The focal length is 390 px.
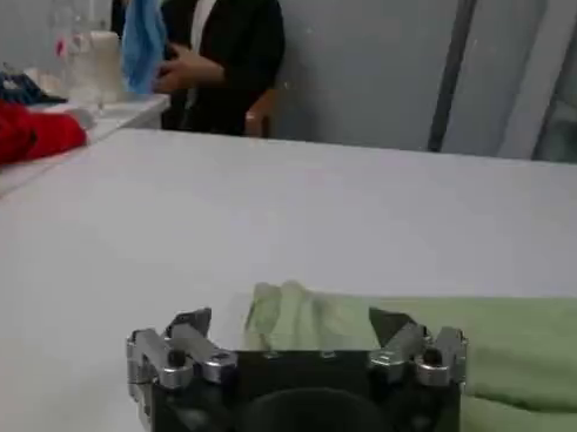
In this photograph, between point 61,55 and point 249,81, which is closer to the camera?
point 61,55

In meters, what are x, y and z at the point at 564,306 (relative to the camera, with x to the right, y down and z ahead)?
(0.216, 0.072, 0.312)

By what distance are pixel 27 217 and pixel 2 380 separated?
0.216 m

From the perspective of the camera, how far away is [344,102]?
1.844m

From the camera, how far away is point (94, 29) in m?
0.786

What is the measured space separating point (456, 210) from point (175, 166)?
36.2 centimetres

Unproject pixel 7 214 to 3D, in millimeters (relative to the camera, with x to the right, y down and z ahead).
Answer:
(-294, -2, 388)

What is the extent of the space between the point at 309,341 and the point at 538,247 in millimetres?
275

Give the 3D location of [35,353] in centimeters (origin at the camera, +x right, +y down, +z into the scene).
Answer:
(-16.2, 8.8, 23.7)

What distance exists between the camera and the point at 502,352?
0.264 meters

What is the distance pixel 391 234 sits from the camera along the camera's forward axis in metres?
0.402

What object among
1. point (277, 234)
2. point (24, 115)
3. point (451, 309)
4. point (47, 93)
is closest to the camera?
point (451, 309)

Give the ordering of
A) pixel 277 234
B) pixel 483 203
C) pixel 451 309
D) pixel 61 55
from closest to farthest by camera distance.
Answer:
pixel 451 309, pixel 277 234, pixel 483 203, pixel 61 55

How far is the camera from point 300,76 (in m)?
1.814

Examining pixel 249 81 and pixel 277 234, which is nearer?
pixel 277 234

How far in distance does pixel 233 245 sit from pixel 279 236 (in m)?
0.048

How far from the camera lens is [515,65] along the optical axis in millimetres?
1692

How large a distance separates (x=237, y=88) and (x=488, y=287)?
3.429 feet

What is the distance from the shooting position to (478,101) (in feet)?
5.814

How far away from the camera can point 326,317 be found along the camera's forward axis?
11.25 inches

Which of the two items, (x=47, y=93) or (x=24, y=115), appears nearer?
(x=24, y=115)

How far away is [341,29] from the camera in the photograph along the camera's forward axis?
170.7 cm

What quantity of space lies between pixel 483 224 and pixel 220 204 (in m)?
0.290
